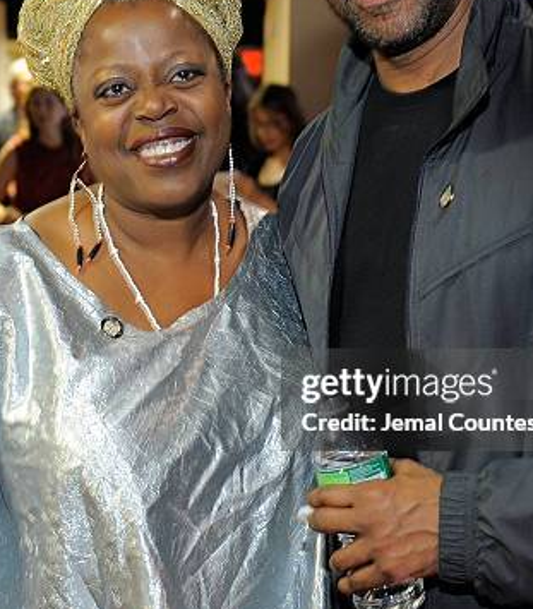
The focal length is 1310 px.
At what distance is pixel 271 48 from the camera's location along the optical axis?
34.0 ft

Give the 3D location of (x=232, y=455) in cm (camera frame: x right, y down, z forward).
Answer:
(-4, 18, 155)

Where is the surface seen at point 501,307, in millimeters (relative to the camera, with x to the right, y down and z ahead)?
(266, 4, 1490)

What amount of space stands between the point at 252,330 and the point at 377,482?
28cm

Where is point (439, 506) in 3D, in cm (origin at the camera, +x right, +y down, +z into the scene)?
(19, 22, 144)

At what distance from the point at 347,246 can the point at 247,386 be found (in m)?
0.24

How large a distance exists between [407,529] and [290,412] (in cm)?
24

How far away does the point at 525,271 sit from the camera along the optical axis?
1479 millimetres

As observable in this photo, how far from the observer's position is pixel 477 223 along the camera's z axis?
1513 millimetres

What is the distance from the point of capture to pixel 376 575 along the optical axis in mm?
1439

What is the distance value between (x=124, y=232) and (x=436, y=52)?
1.55 feet

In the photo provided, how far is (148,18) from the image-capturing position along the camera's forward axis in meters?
1.56

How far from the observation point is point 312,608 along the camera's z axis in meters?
1.58

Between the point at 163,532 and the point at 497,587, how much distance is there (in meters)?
0.38

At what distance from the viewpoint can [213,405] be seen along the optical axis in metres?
1.55

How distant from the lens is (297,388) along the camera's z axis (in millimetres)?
1610

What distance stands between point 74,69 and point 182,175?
190 mm

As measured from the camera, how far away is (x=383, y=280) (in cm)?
163
